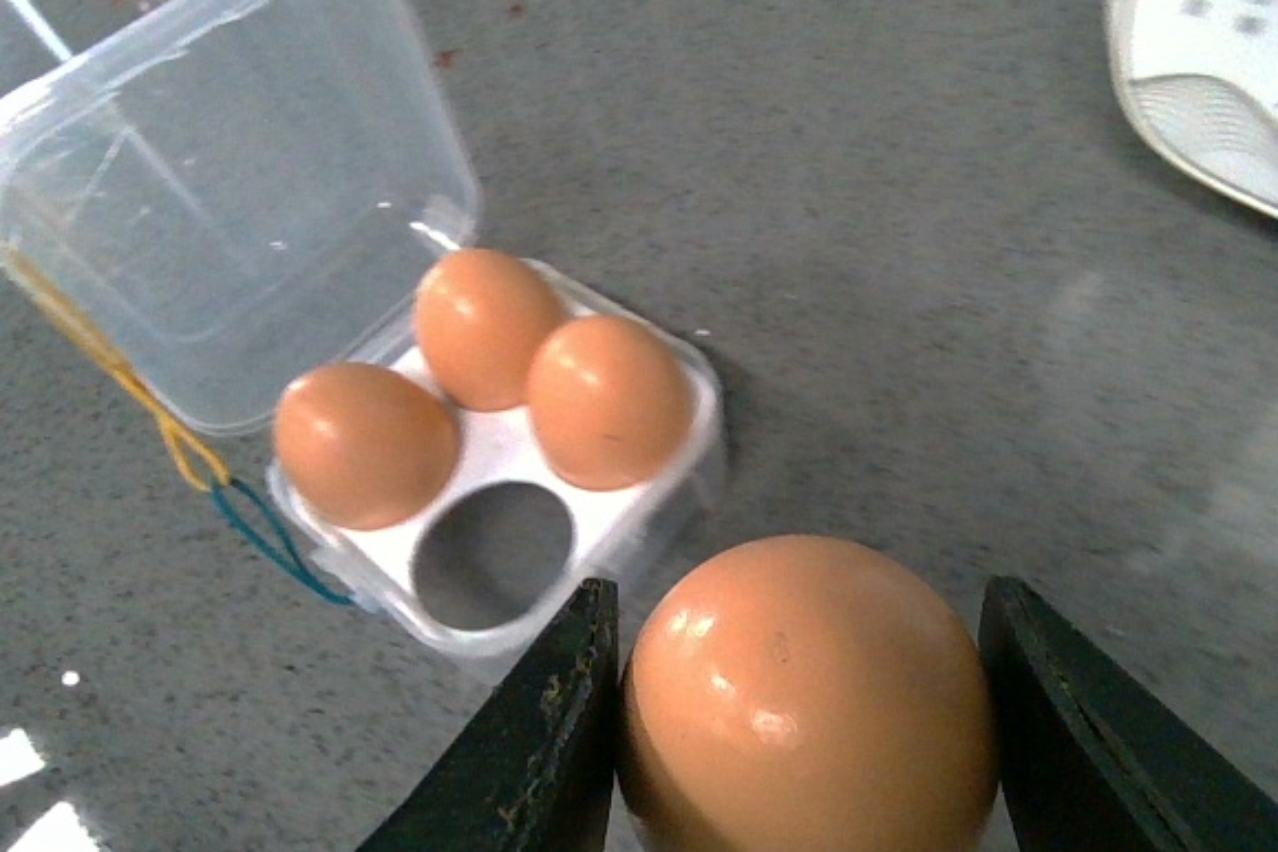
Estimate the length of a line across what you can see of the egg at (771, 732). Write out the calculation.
Real size ≈ 3.7 cm
Endpoints: (623, 732), (992, 732)
Size in pixels = 992 - 623 = 369 px
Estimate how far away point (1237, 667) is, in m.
0.201
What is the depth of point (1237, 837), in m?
0.063
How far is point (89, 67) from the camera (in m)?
0.167
